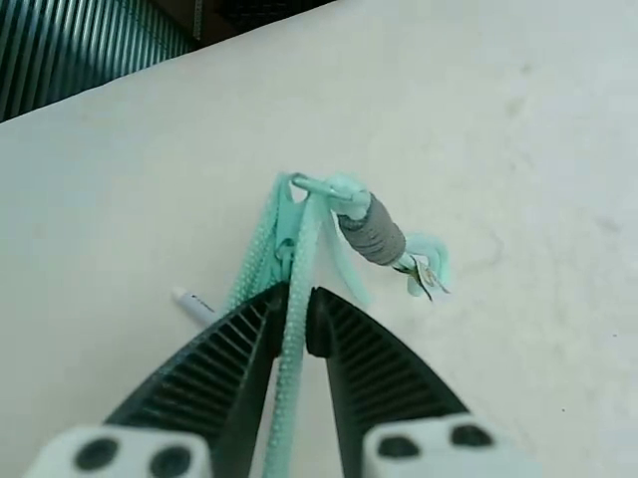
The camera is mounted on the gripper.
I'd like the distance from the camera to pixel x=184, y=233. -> 0.376 m
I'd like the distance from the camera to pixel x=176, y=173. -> 0.397 m
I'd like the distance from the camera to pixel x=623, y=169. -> 0.275 m
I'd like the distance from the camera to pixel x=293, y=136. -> 0.364 m
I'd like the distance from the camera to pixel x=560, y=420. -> 0.252 m
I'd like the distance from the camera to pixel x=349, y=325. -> 0.119 m
